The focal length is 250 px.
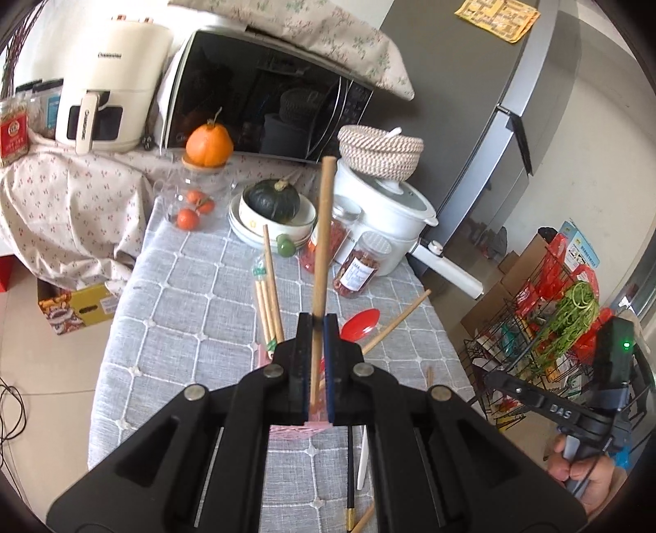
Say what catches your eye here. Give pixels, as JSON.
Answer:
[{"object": "wooden chopstick", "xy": [321, 245]}]

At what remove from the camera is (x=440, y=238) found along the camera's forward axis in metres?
0.632

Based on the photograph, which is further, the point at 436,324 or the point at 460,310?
the point at 460,310

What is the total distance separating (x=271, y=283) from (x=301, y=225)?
255mm

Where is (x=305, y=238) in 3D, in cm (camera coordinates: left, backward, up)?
(2.1, -46.2, 3.6)

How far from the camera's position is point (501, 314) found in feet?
1.911

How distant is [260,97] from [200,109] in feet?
0.405

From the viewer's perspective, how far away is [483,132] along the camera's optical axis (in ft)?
1.586

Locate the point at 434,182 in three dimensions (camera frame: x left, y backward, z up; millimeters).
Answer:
(-326, -622, 208)

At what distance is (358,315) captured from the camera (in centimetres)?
23.1

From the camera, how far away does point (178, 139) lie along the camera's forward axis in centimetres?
38.6

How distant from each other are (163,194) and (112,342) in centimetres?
26.4

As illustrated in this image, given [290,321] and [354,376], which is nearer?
[354,376]

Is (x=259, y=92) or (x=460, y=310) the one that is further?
(x=460, y=310)

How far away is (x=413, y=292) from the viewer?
21.80 inches

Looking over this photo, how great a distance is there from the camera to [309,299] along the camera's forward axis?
0.424 metres

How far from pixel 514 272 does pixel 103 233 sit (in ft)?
4.727

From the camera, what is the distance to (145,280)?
310 mm
